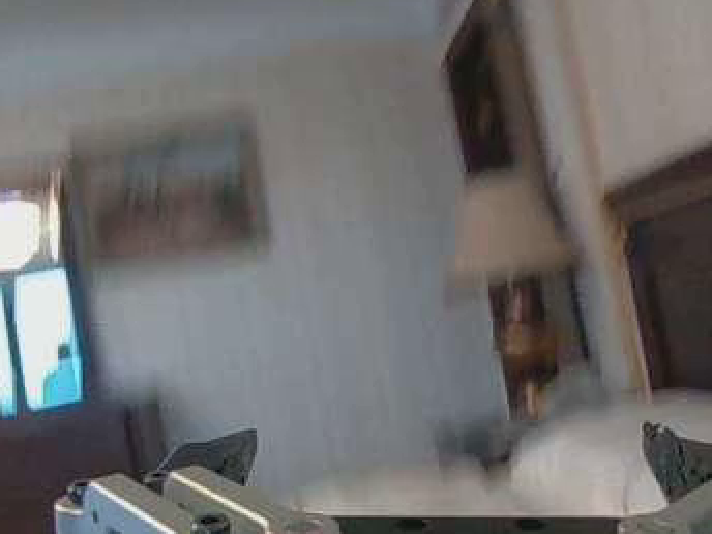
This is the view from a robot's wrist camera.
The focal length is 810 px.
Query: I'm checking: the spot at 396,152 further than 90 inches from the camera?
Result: Yes.
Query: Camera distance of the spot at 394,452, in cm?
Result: About 363.6 centimeters.
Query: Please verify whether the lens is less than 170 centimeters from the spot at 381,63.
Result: No.
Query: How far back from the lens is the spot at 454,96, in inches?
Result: About 146.5 inches.
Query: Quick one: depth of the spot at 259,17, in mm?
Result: About 3768 millimeters.
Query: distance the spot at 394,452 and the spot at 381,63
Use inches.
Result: About 70.7 inches.
